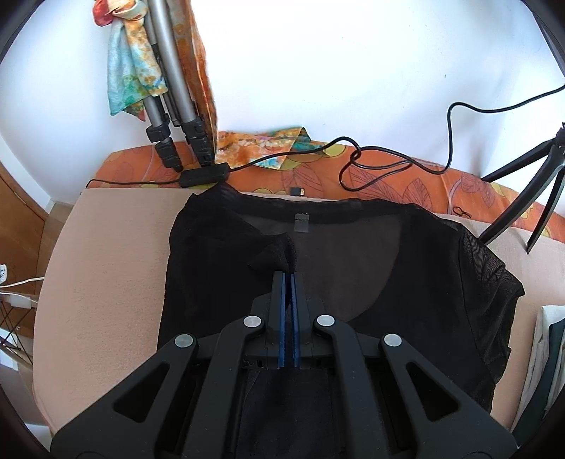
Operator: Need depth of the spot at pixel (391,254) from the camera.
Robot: around 0.177 m
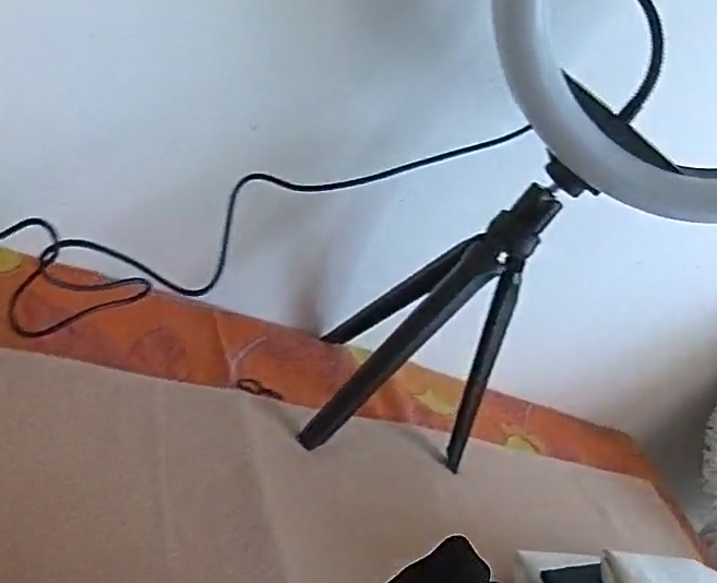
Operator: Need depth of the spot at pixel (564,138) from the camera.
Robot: around 0.330 m
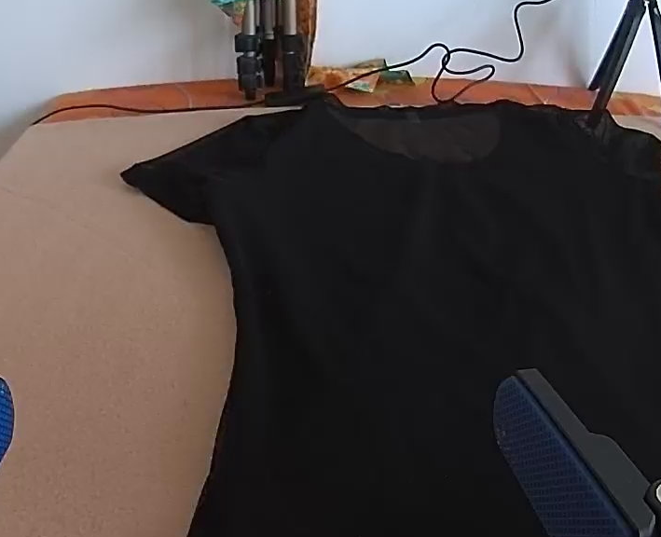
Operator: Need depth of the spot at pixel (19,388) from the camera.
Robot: around 0.282 m
